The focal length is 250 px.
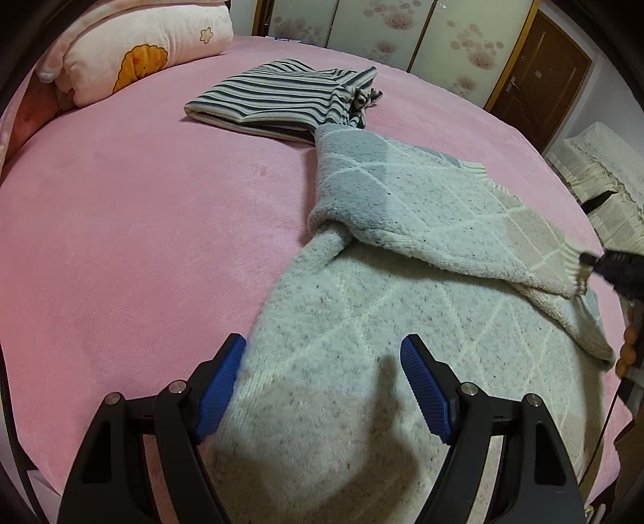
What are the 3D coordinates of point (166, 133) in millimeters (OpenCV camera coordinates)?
(-178, -162, 212)

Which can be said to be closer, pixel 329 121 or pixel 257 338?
pixel 257 338

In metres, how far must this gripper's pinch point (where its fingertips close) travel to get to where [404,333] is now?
0.049

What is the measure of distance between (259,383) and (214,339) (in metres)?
0.034

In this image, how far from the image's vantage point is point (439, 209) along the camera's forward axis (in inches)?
6.86

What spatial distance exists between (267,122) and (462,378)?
0.982 ft

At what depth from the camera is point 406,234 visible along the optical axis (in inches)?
5.79

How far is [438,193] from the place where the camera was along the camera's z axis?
0.609ft

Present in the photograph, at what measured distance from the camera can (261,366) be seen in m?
0.104

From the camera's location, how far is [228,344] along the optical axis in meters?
0.100

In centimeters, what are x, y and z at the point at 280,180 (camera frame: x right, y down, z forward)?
(-3.4, -7.9, 19.8)

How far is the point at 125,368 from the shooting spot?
0.093m

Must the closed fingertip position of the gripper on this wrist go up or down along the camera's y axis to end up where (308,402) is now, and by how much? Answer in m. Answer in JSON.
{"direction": "down", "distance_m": 0.025}

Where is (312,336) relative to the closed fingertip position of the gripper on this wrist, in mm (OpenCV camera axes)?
(-4, -3, -10)

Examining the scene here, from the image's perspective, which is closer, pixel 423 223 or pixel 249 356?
pixel 249 356

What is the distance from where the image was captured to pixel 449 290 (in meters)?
0.158

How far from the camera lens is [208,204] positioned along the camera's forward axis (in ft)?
0.537

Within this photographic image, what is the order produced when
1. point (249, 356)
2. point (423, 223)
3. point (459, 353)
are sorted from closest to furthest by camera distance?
point (249, 356)
point (459, 353)
point (423, 223)

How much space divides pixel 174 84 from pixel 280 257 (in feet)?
1.644

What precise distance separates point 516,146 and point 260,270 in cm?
103.3

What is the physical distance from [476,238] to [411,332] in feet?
0.331

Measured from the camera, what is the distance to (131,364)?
3.73 inches

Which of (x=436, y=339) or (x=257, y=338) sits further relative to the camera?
(x=436, y=339)

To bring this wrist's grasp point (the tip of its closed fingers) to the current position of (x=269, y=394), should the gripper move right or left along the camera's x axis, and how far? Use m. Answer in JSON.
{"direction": "left", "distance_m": 0.023}

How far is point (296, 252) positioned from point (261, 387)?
83 millimetres

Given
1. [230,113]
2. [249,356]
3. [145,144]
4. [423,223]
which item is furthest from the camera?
[230,113]

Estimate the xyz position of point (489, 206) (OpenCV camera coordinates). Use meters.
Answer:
(0.172, -0.068, 0.203)
